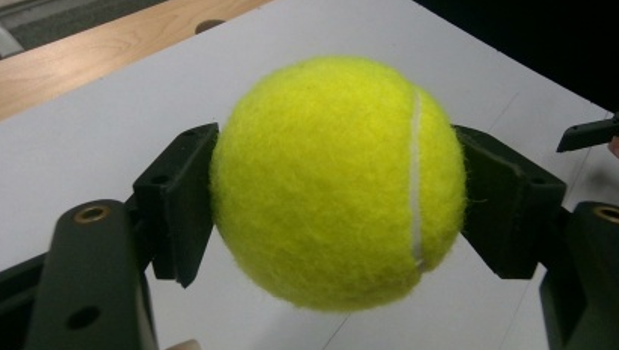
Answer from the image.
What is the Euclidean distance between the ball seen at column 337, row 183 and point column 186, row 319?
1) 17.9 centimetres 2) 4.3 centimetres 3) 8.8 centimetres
1) 17.9 centimetres

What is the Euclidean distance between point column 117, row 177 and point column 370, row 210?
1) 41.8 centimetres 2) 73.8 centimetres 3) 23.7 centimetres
3) 23.7 centimetres

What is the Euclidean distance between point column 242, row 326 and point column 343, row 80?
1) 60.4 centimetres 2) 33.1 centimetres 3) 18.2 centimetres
3) 18.2 centimetres

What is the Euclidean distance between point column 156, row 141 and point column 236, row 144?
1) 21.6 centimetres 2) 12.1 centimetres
1) 21.6 centimetres

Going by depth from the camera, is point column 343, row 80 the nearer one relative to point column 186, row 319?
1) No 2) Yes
2) Yes

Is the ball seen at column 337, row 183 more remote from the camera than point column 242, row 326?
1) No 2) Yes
1) No

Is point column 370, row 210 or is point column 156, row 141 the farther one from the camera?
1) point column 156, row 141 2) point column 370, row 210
1) point column 156, row 141

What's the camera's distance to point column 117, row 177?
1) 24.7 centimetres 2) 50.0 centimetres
1) 24.7 centimetres

